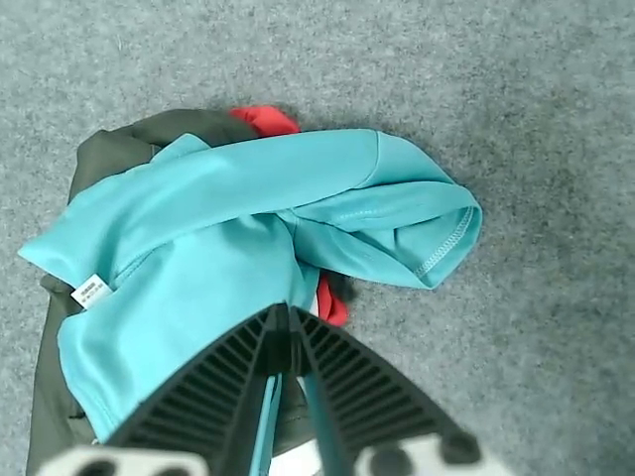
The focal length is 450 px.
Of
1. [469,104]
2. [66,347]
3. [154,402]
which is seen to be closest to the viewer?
[154,402]

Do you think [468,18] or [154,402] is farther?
[468,18]

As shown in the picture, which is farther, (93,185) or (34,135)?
(34,135)

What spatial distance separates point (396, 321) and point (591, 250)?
12.1cm

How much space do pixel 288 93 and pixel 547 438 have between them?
0.264 metres

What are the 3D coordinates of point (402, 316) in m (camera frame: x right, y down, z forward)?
(0.057, 0.051, 0.277)

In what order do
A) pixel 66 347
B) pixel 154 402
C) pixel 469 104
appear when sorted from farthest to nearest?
pixel 469 104 → pixel 66 347 → pixel 154 402

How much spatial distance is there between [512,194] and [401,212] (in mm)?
72

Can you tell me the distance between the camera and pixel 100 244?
0.695ft

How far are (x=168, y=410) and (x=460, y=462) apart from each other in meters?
0.056

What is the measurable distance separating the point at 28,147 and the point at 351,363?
1.036 ft

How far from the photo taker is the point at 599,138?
0.266 m

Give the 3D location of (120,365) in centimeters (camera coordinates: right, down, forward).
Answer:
(-8.4, 5.8, 20.1)

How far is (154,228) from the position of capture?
214mm

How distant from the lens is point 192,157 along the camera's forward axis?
0.228 m

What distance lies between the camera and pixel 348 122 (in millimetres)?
285

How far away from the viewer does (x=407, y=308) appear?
277 millimetres

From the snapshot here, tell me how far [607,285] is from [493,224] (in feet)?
0.238

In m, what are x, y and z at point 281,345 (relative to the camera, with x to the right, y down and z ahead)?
(-0.008, 0.030, 0.121)

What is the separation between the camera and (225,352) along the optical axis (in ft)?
0.359

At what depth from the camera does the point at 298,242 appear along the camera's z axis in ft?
0.811

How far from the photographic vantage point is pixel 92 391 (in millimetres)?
202
